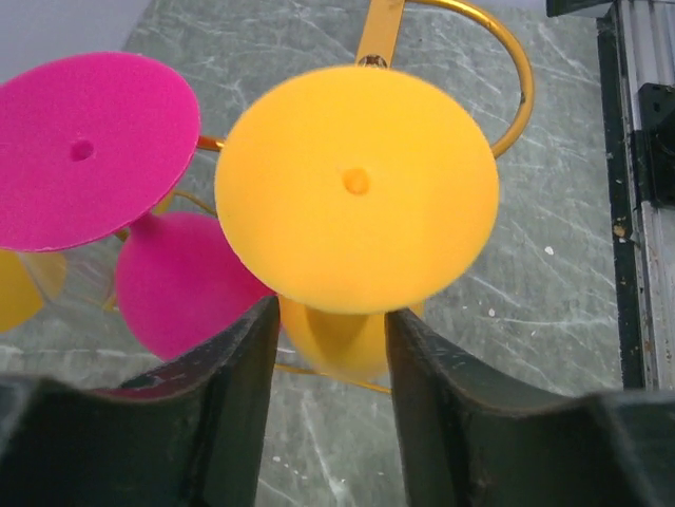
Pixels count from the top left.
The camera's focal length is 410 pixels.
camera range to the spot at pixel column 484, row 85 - 58 centimetres.
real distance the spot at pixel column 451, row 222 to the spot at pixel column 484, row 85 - 56 centimetres.
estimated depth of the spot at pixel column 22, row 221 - 11 centimetres.
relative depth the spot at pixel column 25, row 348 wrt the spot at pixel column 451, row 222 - 33 centimetres.
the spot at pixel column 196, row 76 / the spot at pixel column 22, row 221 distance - 56 centimetres.
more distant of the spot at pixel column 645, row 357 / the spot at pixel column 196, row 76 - The spot at pixel column 196, row 76.
